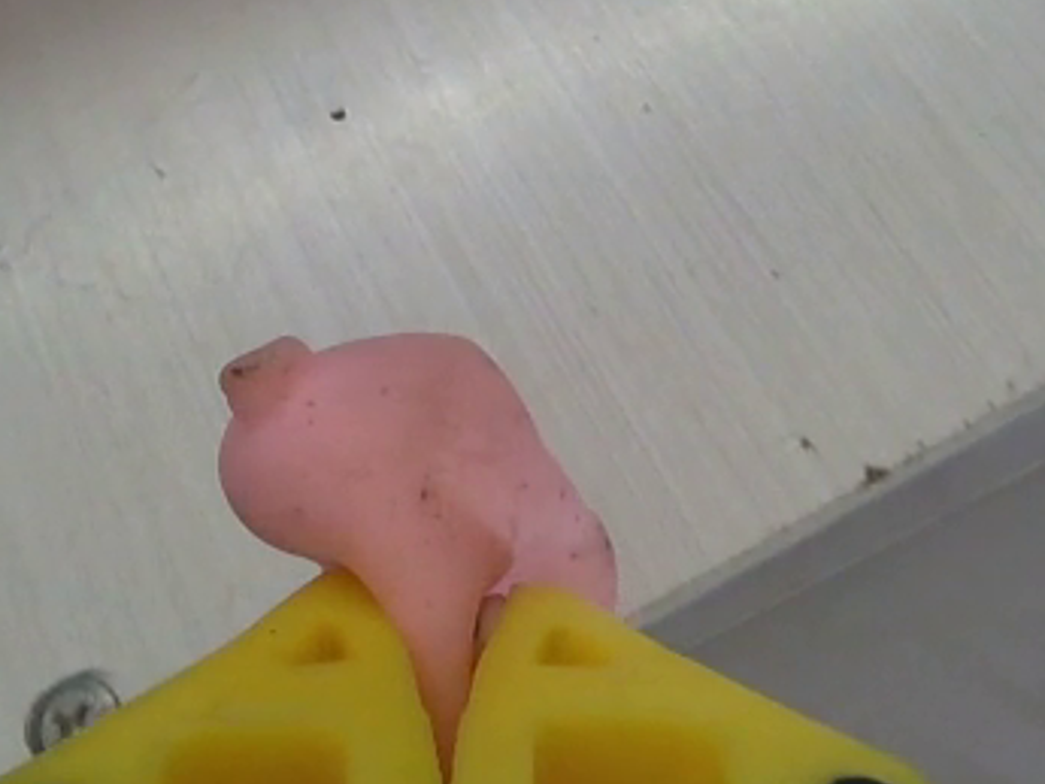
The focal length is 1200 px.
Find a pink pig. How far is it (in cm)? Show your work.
Location: (383, 458)
Edges: (337, 564), (526, 408)
Size in the image = sqrt((526 - 337)^2 + (564 - 408)^2) = 245 px
Actual size ≈ 2.0 cm
Distance from the camera = focal length * actual size / size in the image = 1200 * 2.0 / 245 = 9.8 cm
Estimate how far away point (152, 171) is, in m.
0.170
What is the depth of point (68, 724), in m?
0.142
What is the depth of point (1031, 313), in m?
0.147
